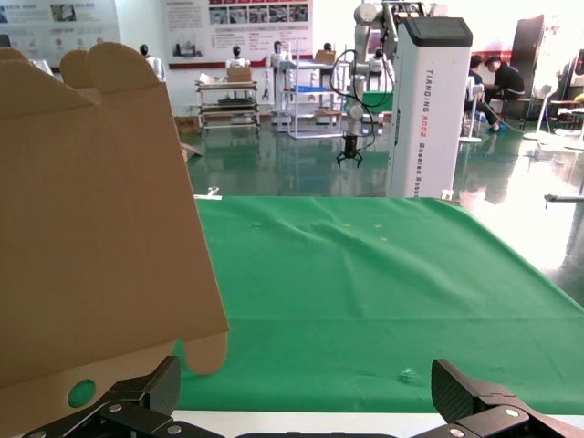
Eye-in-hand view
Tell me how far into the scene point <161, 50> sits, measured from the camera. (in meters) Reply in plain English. The scene depth at point <161, 50> is 6.00 m.
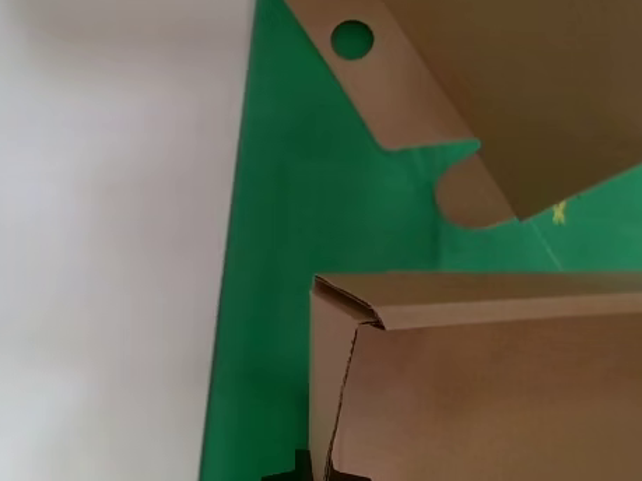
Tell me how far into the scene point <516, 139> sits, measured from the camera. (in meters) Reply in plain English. The scene depth at point <516, 139> is 0.29 m.
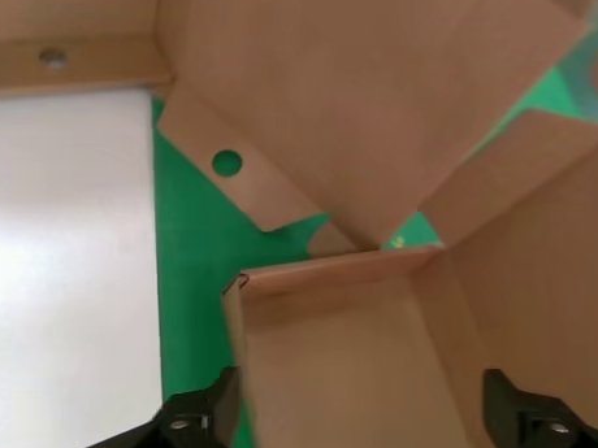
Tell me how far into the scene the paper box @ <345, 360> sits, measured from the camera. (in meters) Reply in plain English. The scene depth at the paper box @ <345, 360> is 0.40 m.
